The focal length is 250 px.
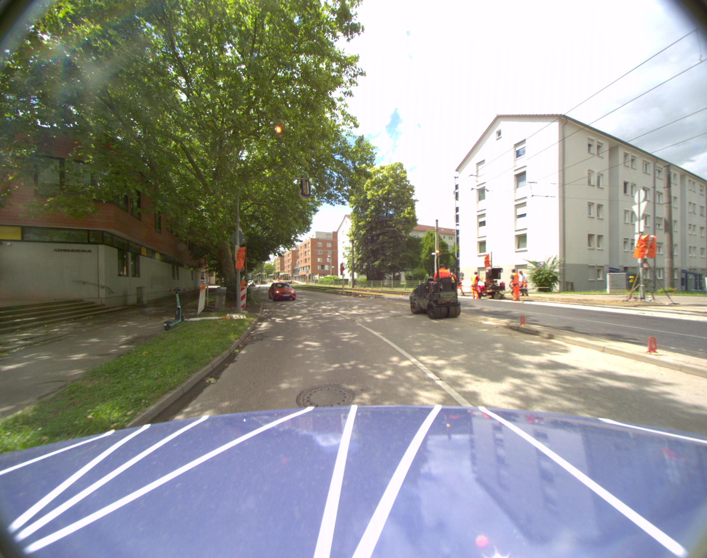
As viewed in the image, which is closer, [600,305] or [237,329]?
[237,329]

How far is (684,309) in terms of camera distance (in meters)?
10.1

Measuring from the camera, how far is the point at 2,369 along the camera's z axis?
4.58 meters

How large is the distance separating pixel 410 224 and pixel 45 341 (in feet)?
109

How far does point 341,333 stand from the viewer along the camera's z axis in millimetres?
7752

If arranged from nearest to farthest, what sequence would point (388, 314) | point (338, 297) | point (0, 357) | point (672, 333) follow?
point (0, 357) → point (672, 333) → point (388, 314) → point (338, 297)

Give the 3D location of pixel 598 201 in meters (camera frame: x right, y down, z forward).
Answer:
(21.49, -7.11, 21.90)

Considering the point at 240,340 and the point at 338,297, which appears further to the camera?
the point at 338,297

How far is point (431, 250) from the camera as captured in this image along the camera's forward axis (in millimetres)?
59780

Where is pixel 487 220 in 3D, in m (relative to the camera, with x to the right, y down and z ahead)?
(13.48, -6.18, 25.19)

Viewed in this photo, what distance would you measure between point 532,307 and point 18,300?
2400 centimetres

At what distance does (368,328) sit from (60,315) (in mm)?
11900

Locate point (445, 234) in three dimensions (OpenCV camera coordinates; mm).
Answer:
(26505, -13810, 72905)

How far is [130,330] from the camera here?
7991 millimetres

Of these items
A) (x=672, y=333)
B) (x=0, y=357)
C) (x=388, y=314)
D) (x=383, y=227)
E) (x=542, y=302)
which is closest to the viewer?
(x=0, y=357)

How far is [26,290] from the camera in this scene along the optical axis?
11.2 metres

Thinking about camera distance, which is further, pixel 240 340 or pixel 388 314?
pixel 388 314

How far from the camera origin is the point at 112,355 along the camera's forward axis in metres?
5.41

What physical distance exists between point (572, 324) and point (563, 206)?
1648cm

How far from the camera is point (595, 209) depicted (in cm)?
2172

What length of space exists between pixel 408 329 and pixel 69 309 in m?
14.1

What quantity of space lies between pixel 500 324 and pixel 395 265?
88.1 feet

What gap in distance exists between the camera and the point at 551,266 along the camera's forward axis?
60.1 feet
